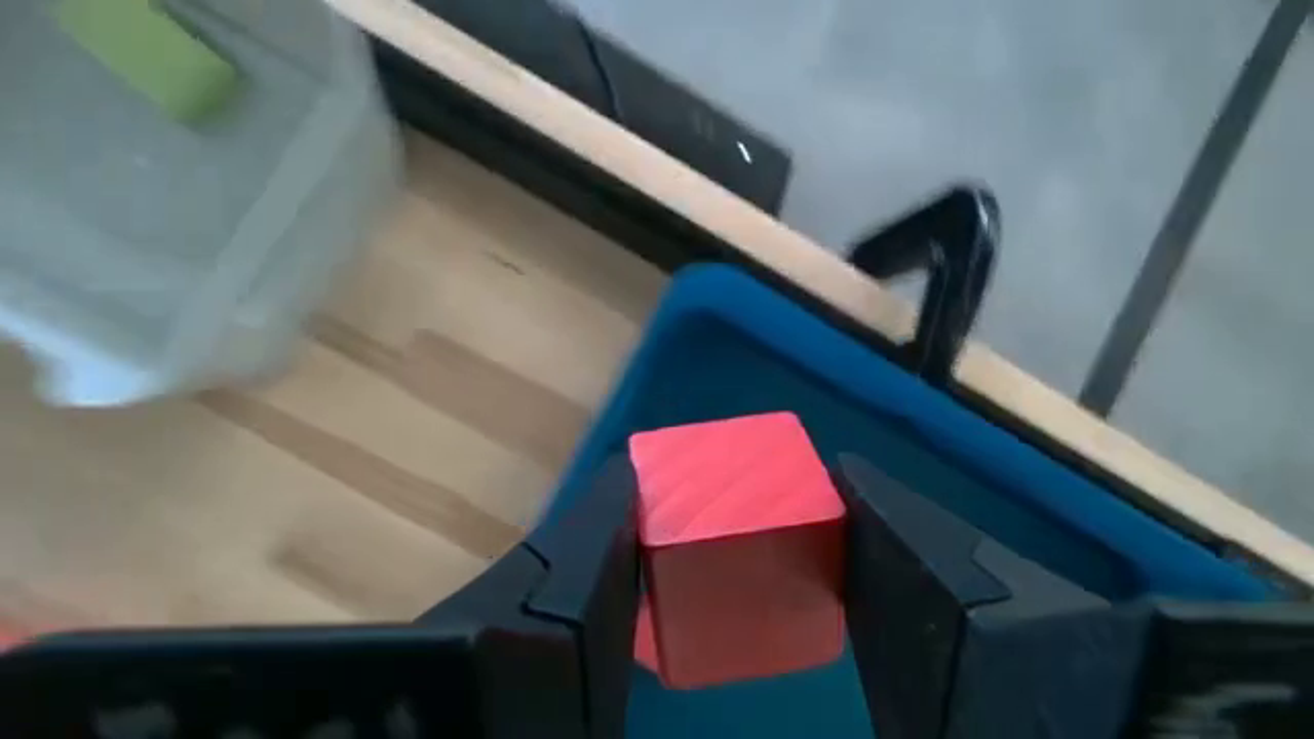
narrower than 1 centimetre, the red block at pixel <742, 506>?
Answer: No
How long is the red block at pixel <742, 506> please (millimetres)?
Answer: Around 40 millimetres long.
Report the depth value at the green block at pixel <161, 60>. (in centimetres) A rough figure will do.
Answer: The camera is 25 centimetres from the green block at pixel <161, 60>.
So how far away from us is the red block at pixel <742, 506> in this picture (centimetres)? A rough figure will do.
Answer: Somewhere near 9 centimetres.
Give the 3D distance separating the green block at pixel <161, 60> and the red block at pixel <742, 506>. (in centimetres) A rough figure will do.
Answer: About 30 centimetres, straight-line.
